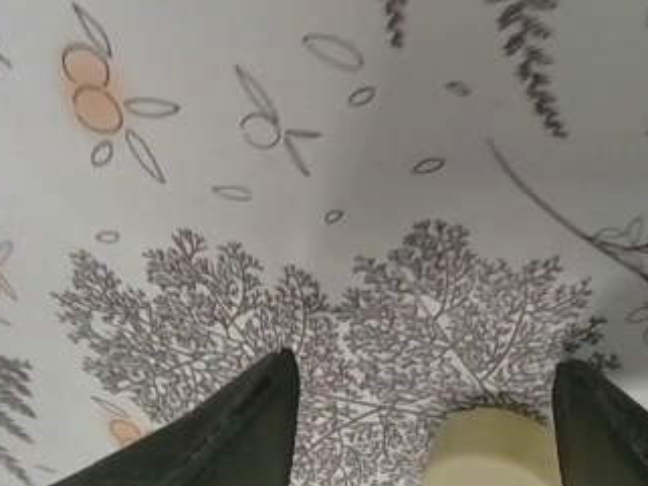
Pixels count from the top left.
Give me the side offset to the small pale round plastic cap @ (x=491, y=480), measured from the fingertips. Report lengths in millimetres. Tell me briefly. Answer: About 13 mm right.
